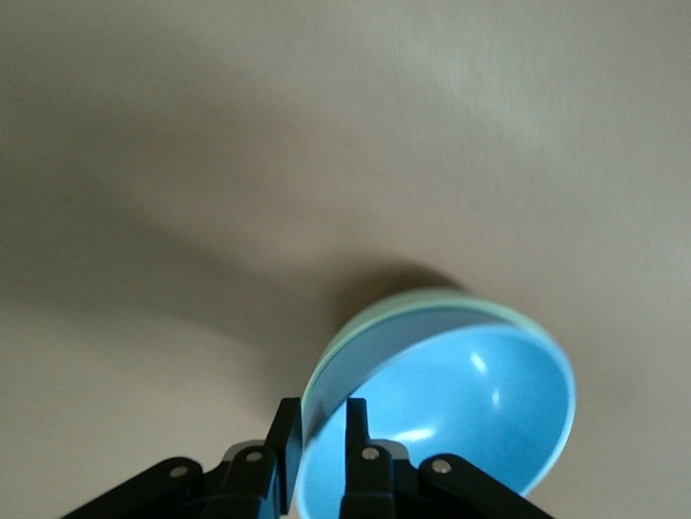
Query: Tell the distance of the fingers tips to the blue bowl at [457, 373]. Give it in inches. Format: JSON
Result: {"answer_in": 4.2}
